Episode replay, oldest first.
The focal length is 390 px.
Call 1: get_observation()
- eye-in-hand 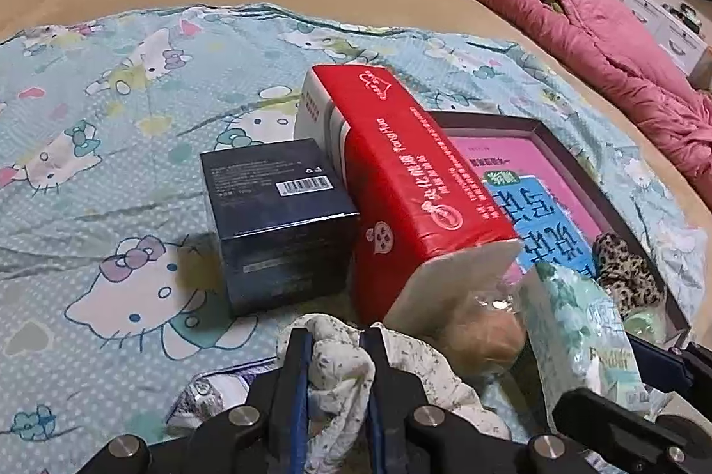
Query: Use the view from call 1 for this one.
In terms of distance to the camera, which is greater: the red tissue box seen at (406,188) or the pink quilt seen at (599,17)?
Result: pink quilt
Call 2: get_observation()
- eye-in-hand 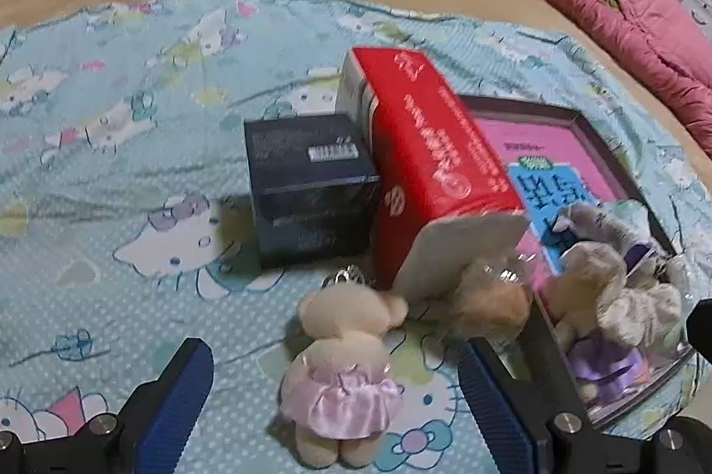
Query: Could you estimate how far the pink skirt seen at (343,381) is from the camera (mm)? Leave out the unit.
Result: 181
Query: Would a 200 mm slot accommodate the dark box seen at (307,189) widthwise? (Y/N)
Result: Y.
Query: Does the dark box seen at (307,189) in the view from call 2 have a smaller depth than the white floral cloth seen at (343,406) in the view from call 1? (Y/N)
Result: N.
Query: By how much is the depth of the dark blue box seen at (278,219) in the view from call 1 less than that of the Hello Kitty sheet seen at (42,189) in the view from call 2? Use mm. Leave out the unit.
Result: 55
